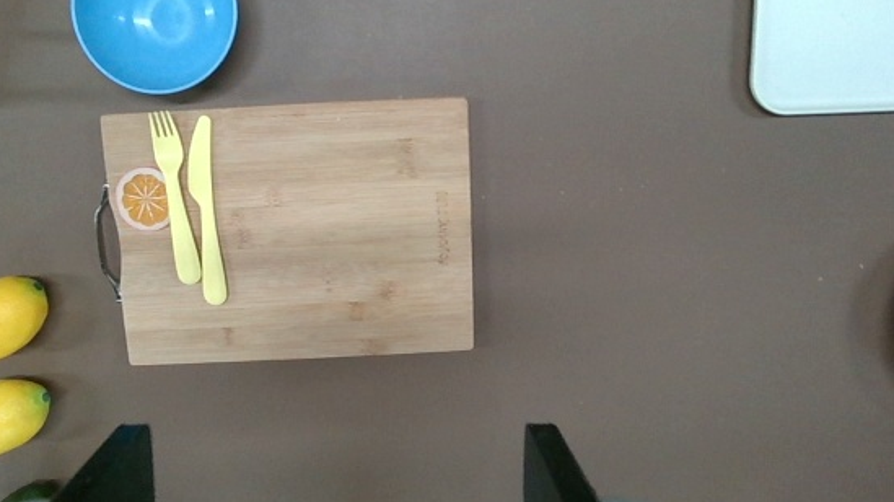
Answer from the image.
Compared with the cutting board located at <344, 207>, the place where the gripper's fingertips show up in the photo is lower.
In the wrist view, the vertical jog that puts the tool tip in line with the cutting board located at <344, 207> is 18 millimeters up.
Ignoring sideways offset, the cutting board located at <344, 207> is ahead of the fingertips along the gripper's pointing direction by 416 millimeters.
